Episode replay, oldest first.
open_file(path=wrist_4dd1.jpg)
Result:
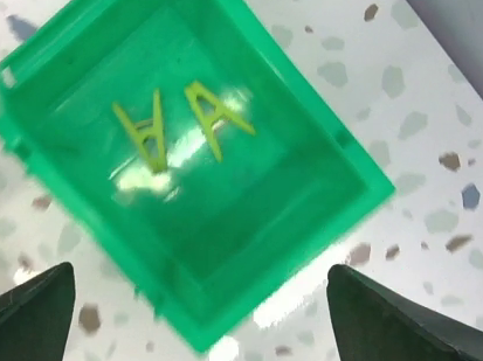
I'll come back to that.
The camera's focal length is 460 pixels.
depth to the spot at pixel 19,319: 9.8 cm.
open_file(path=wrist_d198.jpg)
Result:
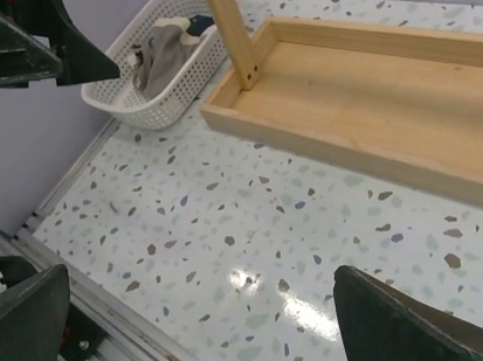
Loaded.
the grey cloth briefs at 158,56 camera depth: 91.8 cm.
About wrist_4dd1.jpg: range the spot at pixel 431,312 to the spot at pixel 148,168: 20.3 cm.
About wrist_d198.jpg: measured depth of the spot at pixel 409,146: 67.8 cm.
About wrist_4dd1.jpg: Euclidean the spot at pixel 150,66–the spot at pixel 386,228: 17.8 cm.
